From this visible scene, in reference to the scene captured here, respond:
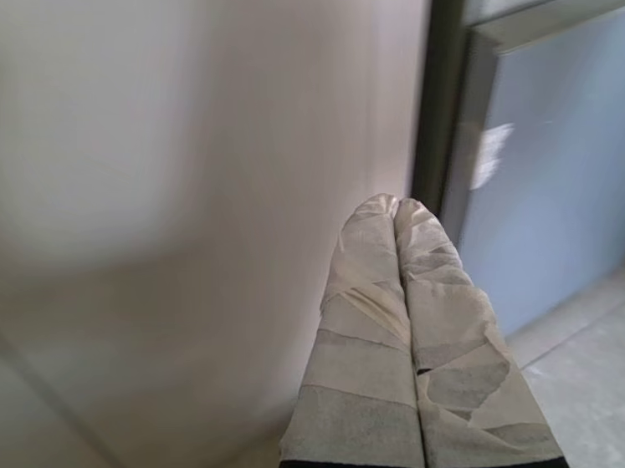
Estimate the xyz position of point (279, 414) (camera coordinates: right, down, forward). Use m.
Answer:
(-0.063, 0.352, 1.070)

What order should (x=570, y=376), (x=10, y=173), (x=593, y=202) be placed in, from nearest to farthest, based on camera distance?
(x=10, y=173), (x=593, y=202), (x=570, y=376)

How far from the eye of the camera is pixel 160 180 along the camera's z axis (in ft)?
1.775

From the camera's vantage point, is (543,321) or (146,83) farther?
(543,321)

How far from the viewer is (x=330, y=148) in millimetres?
635

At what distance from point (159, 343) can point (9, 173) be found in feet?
1.047

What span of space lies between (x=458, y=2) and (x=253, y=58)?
0.230 metres

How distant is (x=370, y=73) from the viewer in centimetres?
58.9

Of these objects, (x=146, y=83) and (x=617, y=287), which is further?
(x=617, y=287)

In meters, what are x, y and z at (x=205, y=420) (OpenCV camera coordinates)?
(-0.178, 0.311, 0.917)

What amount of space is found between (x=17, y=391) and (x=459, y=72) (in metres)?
0.613

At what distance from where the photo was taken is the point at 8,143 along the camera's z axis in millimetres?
442

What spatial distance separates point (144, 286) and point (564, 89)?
21.82 inches

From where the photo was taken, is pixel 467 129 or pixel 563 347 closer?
pixel 467 129

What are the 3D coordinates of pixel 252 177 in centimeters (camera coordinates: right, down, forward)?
(-6.5, -6.2, 60.2)

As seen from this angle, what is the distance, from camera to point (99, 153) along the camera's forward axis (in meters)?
0.488

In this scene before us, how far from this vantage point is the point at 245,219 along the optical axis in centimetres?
64.0

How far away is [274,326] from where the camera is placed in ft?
2.727

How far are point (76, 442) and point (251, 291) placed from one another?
1.046 ft

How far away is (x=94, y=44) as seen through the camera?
0.425 m

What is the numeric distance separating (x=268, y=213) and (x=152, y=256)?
0.139 meters

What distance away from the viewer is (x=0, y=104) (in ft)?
1.376

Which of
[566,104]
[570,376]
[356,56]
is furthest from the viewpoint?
[570,376]
